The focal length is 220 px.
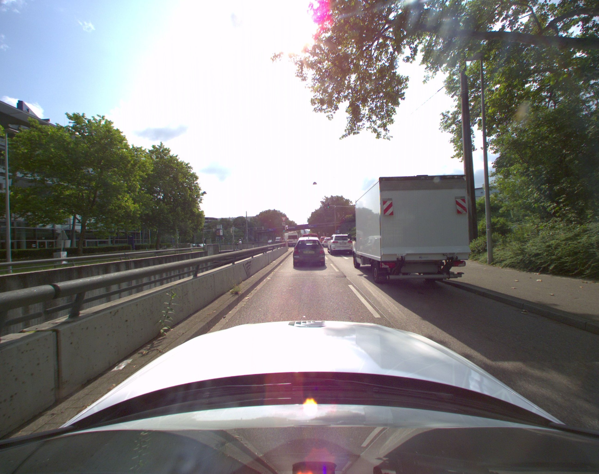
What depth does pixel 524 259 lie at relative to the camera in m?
7.52

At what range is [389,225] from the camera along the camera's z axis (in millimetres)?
6537

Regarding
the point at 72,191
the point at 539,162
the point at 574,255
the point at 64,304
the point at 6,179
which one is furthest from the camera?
the point at 6,179

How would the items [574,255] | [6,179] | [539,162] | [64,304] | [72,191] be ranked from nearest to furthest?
[574,255] < [539,162] < [64,304] < [72,191] < [6,179]

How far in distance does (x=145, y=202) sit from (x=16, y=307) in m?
23.5

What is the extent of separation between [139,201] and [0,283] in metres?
23.8

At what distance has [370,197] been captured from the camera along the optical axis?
7050 mm

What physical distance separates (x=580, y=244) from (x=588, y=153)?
3.52 metres

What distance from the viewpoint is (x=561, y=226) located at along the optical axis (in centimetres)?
720

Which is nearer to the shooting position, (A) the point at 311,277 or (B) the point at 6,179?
(A) the point at 311,277

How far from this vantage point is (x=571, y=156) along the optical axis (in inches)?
288

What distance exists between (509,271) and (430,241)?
12.0ft

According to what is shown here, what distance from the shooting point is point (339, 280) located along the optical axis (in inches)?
315

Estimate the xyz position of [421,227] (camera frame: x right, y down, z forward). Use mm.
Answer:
(3400, -232, 6483)

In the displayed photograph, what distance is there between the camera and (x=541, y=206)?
862 centimetres

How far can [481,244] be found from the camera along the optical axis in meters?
9.77

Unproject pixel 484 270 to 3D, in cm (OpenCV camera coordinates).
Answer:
(649, 124, 804)

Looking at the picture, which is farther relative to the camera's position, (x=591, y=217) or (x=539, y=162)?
(x=539, y=162)

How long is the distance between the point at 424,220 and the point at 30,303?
1366cm

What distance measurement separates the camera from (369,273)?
8163 millimetres

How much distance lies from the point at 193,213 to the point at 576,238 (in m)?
42.2

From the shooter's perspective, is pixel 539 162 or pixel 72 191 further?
pixel 72 191

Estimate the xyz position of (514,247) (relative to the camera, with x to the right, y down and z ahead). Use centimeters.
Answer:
(760, 42, 808)
